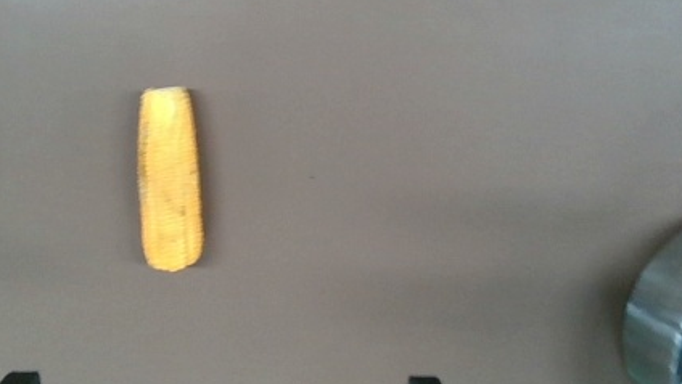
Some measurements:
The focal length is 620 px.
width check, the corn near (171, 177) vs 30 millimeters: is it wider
yes

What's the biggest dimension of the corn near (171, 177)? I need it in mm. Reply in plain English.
The overall length of the corn near (171, 177) works out to 152 millimeters.

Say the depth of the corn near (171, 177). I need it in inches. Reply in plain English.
The corn near (171, 177) sits 20.1 inches from the camera.

